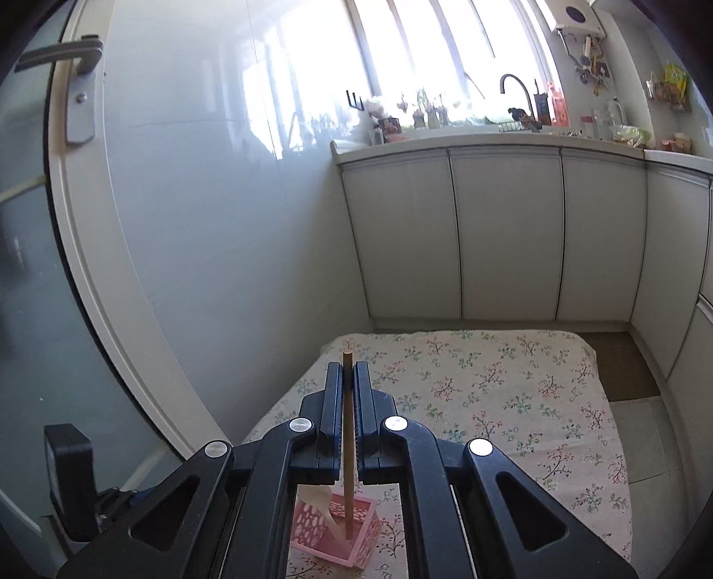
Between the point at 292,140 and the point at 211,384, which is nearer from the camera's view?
the point at 211,384

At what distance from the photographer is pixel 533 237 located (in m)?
0.770

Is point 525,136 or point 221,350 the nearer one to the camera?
point 221,350

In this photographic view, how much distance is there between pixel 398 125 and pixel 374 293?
0.960 m

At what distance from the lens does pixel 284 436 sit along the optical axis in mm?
70

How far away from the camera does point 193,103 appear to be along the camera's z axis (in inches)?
15.33

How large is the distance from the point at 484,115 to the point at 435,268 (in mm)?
864

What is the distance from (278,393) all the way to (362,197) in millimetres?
739

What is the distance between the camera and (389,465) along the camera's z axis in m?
0.062

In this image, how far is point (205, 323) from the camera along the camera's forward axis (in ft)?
1.598

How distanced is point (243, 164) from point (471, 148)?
0.698 metres

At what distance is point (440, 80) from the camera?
1.094 metres

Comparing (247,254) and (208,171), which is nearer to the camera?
(208,171)

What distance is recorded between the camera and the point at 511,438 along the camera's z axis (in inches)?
12.69

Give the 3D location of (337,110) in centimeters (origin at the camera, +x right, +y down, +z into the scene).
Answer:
(-4.3, -78.4, 92.9)

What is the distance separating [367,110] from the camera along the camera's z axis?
1.198m

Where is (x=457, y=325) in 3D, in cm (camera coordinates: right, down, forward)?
(45.0, 10.1, 105.7)

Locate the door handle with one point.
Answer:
(71,84)
